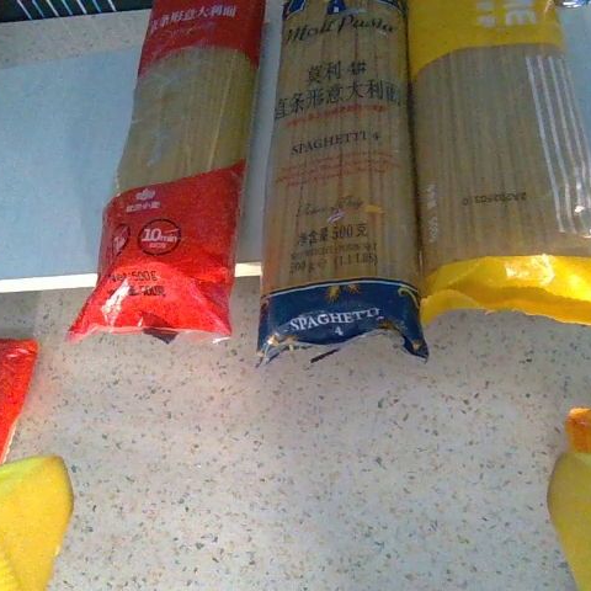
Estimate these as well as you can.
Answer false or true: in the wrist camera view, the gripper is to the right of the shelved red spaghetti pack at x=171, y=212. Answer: true
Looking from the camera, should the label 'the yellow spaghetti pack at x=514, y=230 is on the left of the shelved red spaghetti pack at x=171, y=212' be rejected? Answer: yes
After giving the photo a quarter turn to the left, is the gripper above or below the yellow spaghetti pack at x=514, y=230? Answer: below
